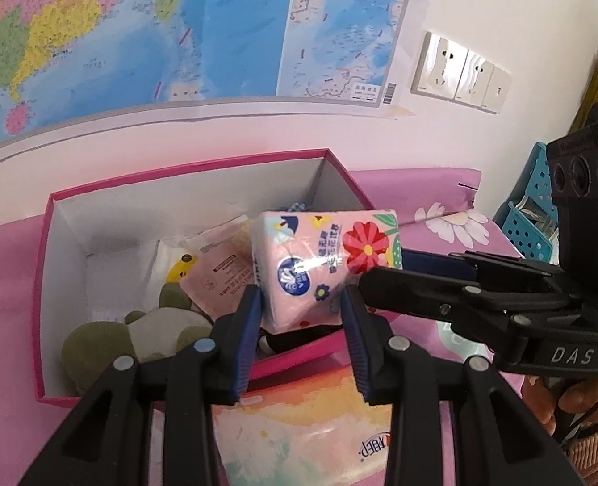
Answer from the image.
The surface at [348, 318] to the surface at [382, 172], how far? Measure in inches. About 12 inches apart.
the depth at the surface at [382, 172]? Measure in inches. I'd say 14 inches.
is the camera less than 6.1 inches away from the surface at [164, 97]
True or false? False
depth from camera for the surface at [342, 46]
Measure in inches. Around 9 inches.
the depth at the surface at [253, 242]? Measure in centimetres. 12 centimetres, roughly.
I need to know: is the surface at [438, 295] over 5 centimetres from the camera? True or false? True
